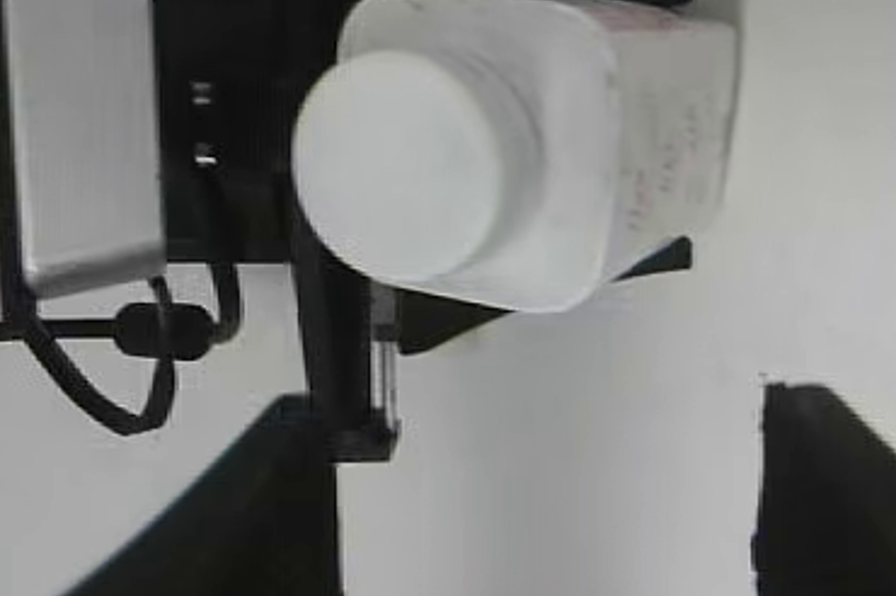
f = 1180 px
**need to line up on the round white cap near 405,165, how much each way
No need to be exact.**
To center the round white cap near 405,165 on the tool axis, the gripper moves 2 centimetres left and 0 centimetres up.

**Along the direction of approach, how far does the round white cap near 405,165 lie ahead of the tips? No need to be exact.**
In the pointing direction, the distance still to close between the jaws and the round white cap near 405,165 is 8 centimetres.

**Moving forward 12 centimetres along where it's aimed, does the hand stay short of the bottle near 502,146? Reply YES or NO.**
NO

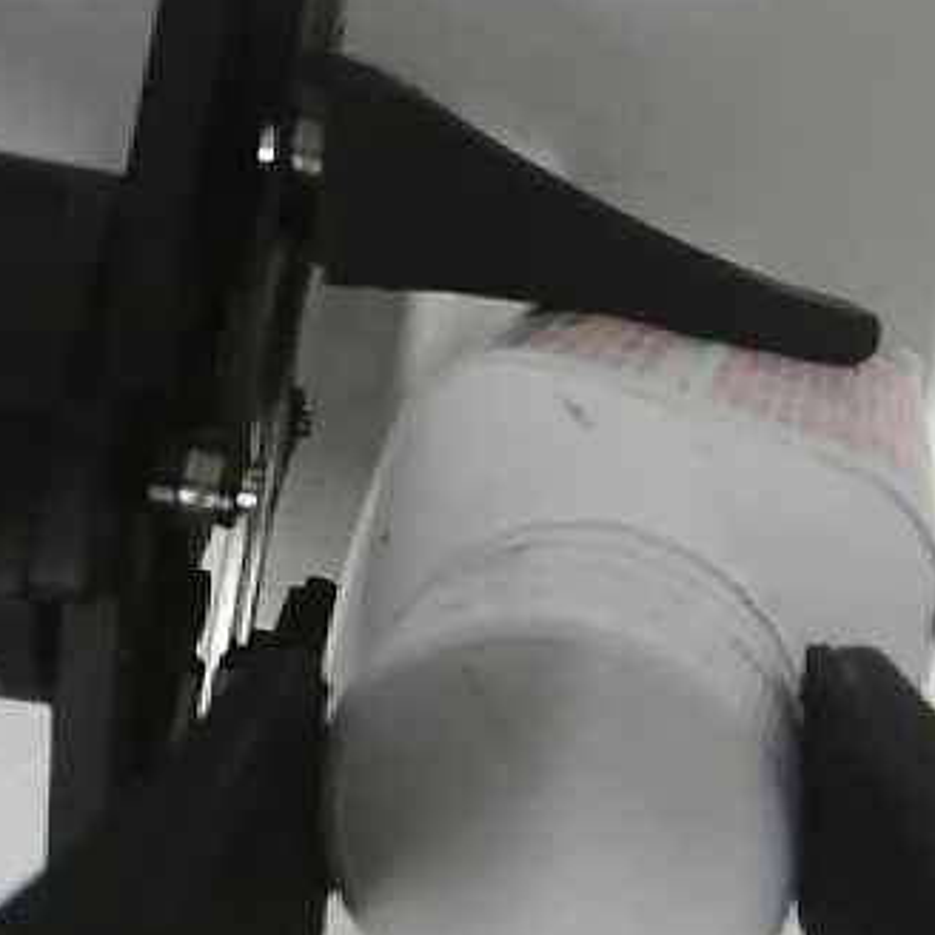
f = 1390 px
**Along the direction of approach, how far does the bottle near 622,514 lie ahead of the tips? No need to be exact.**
In the pointing direction, the distance still to close between the jaws and the bottle near 622,514 is 2 centimetres.

